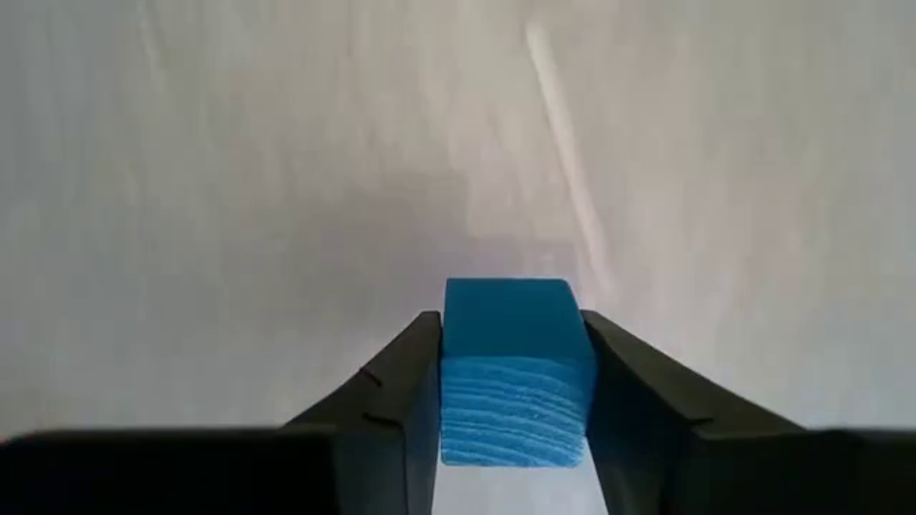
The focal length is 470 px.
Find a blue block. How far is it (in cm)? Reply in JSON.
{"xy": [517, 372], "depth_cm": 8.5}
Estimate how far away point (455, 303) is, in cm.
10.0
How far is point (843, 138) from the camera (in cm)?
16.6
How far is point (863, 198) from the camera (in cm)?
16.8
